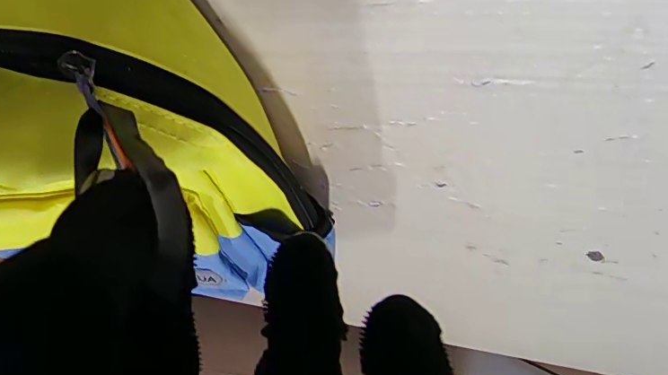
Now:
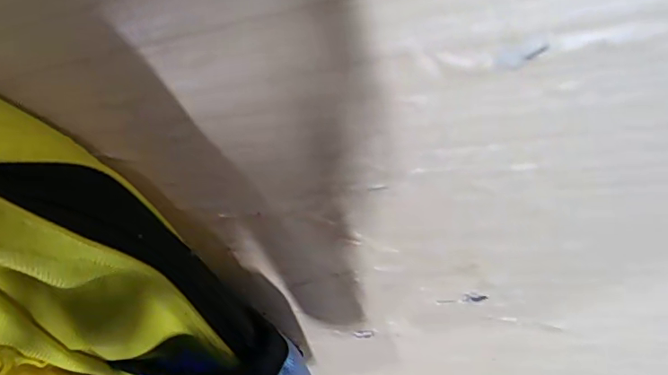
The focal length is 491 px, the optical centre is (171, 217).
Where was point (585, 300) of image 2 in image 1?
[489, 190]
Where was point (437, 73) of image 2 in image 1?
[449, 85]
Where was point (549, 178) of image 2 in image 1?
[481, 130]
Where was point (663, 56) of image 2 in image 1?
[523, 93]
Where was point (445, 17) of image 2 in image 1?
[456, 68]
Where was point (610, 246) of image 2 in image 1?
[501, 162]
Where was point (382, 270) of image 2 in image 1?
[399, 165]
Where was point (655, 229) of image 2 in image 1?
[519, 156]
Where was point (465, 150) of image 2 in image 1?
[452, 114]
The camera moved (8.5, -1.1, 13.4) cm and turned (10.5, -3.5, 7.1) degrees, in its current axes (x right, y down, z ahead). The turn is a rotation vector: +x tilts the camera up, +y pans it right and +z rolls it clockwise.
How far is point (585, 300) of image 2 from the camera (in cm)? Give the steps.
Match in image 1: (489, 190)
Lens distortion: small
Corrected for the turn = (489, 190) rotated by (-10.5, 3.5, -7.1) degrees = (533, 238)
Parallax in y = 238 - 300 = -62 px
Pixels from centre = 238 - 217 = 21 px
Depth = (focal length * move down - pixels from centre * move ahead) / parallax = (491 * (-1.1) - 21 * 13.4) / (-62) = (-540.1 - 281.4) / (-62) = -821.5 / (-62) = 13.2 cm
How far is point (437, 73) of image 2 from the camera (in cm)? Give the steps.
Match in image 1: (449, 85)
Lens distortion: small
Corrected for the turn = (449, 85) rotated by (-10.5, 3.5, -7.1) degrees = (465, 140)
Parallax in y = 140 - 73 = 67 px
Pixels from centre = 140 - 217 = -77 px
Depth = (focal length * move down - pixels from centre * move ahead) / parallax = (491 * (-1.1) - (-77) * 13.4) / 67 = (-540.1 - (-1031.8)) / 67 = 491.7 / 67 = 7.3 cm
